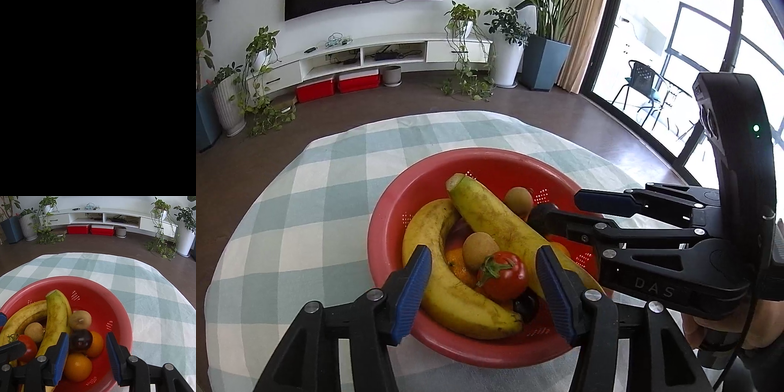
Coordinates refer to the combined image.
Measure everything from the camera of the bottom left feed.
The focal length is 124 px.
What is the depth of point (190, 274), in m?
1.050
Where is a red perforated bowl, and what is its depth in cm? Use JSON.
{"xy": [112, 303], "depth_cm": 15.9}
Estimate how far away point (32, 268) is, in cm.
32.4
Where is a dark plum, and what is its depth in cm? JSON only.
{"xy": [81, 340], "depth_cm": 13.3}
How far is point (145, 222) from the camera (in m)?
1.189
